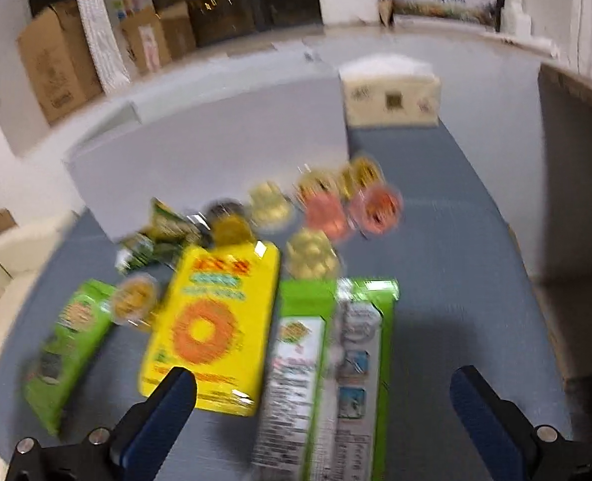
1. Does the surface at x=338, y=451 appear deeper in the image than the surface at x=336, y=186? True or false?
false
2. Could you tell me how far apart the surface at x=238, y=140 and the surface at x=344, y=411 really are?
0.228 m
3. Which of these two is further from the camera: the surface at x=198, y=317, the surface at x=238, y=140?
the surface at x=238, y=140
4. how about the surface at x=114, y=58, is it farther than 0.5 m from the camera
True or false?
true
5. Let me know the depth of the surface at x=344, y=411.
0.134 m
6. From the camera, how far is the surface at x=502, y=52?
0.399 m
7. How far is the surface at x=198, y=317 located from the surface at x=336, y=186?
0.158 m
